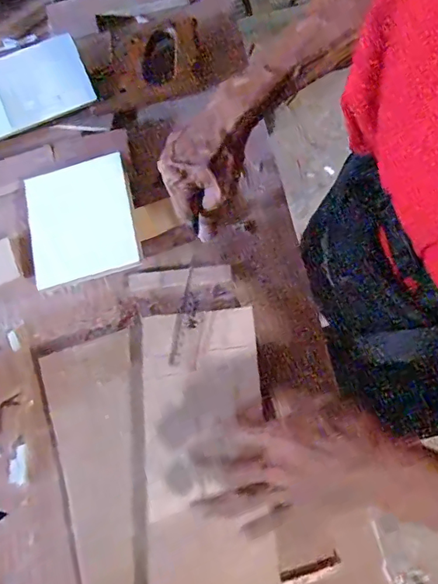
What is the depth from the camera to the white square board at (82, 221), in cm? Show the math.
Edges: (67, 166), (94, 278)
Real size parallel to the image plane ~ 12.4 cm
Size in pixels = sqrt((94 - 67)**2 + (278 - 166)**2) = 115 px
Focal length ~ 460 px
Depth = focal length * real size / size in pixels = 460 * 12.4 / 115 = 49.6 cm
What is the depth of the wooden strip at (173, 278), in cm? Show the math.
Edges: (128, 283), (231, 275)
Real size parallel to the image plane ~ 11.0 cm
Size in pixels = sqrt((231 - 128)**2 + (283 - 275)**2) = 103 px
Depth = focal length * real size / size in pixels = 460 * 11.0 / 103 = 49.1 cm
